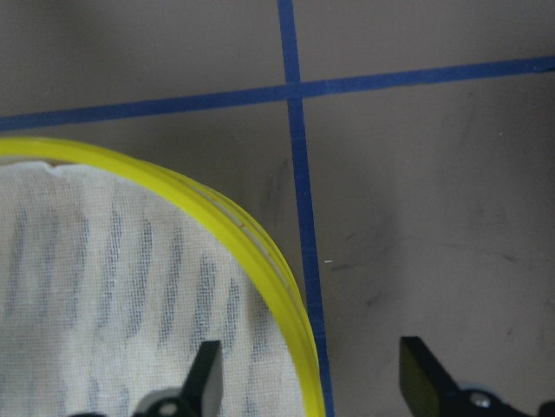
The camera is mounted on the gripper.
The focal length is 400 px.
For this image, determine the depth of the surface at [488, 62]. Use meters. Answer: Its depth is about 0.265 meters.
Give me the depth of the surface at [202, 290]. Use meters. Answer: Roughly 0.172 meters.
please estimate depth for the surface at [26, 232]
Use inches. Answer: Roughly 6.8 inches from the viewpoint.
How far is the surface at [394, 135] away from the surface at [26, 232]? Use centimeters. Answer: The distance is about 21.4 centimeters.
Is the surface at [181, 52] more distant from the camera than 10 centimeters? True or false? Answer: true
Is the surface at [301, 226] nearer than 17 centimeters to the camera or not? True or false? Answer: false
